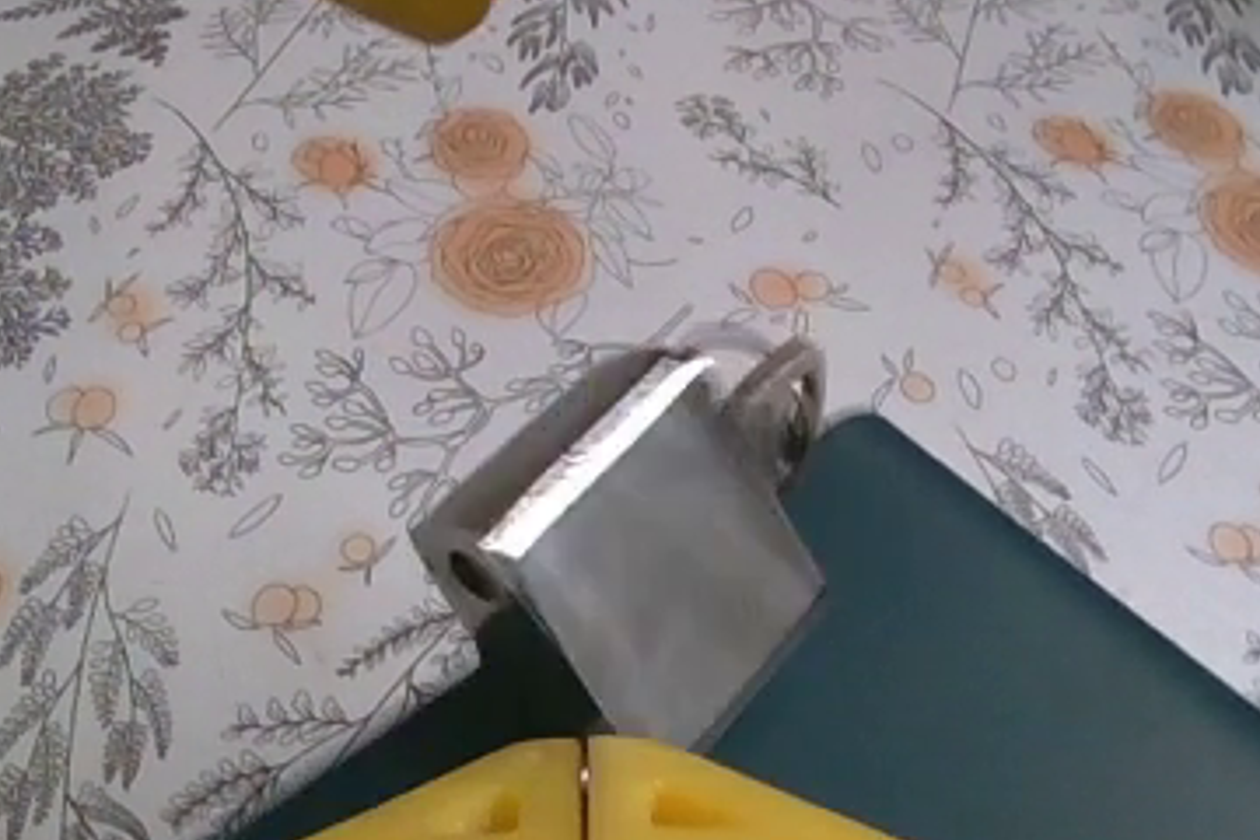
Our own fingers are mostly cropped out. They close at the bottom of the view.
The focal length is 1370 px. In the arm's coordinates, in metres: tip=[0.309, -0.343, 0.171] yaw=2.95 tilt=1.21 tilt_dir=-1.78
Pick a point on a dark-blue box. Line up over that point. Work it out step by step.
Dark-blue box: pixel (1107, 691)
Going straight down, the gripper lands: below the picture
Gap right in the picture ~ 0.050 m
Gap up in the picture ~ 0.022 m
Picture right, in the arm's axes = (cos(yaw), sin(yaw)) = (cos(2.95), sin(2.95)) = (-0.982, 0.190)
Picture up, in the arm's axes = (-sin(yaw), cos(yaw)) = (-0.190, -0.982)
Move = gap right * picture right + gap up * picture up = 0.050 * (-0.982, 0.190) + 0.022 * (-0.190, -0.982) = (-0.053, -0.012) m
New position = tip + move = (0.309, -0.343) + (-0.053, -0.012) = (0.256, -0.355) m
Length of the move = sqrt((-0.053)**2 + (-0.012)**2) = 0.054 m
Lined up already (within 0.02 m)? 0.054 >= 0.02, so no
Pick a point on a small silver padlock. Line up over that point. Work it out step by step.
Small silver padlock: pixel (635, 533)
Going straight down, the gripper lands: below the picture
Gap right in the picture ~ 0.005 m
Gap up in the picture ~ 0.023 m
Picture right, in the arm's axes = (cos(yaw), sin(yaw)) = (cos(2.95), sin(2.95)) = (-0.982, 0.190)
Picture up, in the arm's axes = (-sin(yaw), cos(yaw)) = (-0.190, -0.982)
Move = gap right * picture right + gap up * picture up = 0.005 * (-0.982, 0.190) + 0.023 * (-0.190, -0.982) = (-0.009, -0.022) m
New position = tip + move = (0.309, -0.343) + (-0.009, -0.022) = (0.300, -0.365) m
Length of the move = sqrt((-0.009)**2 + (-0.022)**2) = 0.024 m
Lined up already (within 0.02 m)? 0.024 >= 0.02, so no
